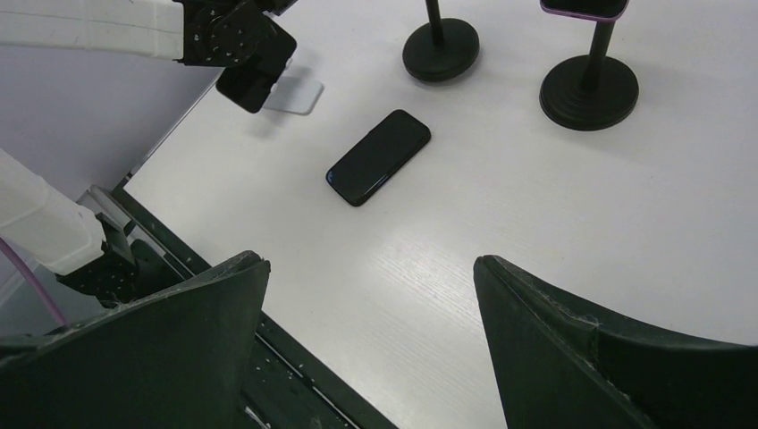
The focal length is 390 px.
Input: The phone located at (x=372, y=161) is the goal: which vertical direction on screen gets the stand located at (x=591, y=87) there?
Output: down
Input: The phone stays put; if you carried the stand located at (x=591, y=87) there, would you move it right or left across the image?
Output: left
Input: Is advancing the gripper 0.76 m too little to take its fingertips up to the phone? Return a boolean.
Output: false
